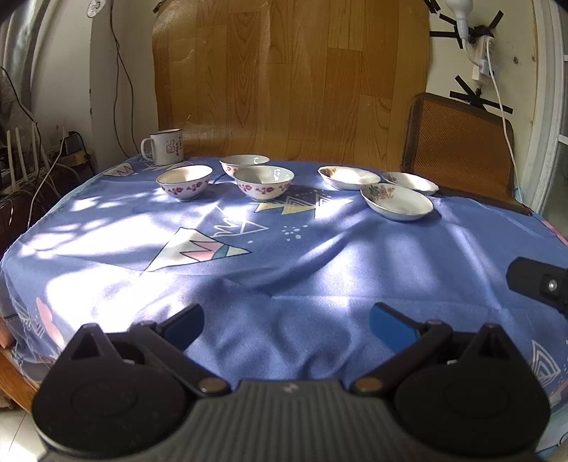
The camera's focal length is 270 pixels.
<question>Which of the surface at [255, 110] or the blue patterned tablecloth near [284, 277] is the shorter distance from the camera?</question>
<answer>The blue patterned tablecloth near [284, 277]</answer>
<question>What depth would a depth sensor at the camera report for the white enamel mug near [163, 146] (cm)?</question>
<answer>57.3 cm</answer>
<question>What depth would a depth sensor at the camera report for the surface at [174, 275] (cm)?</question>
<answer>23.0 cm</answer>
<question>Compared with the surface at [145, 305], is the surface at [330, 385] closer to the camera?</question>
<answer>Yes</answer>
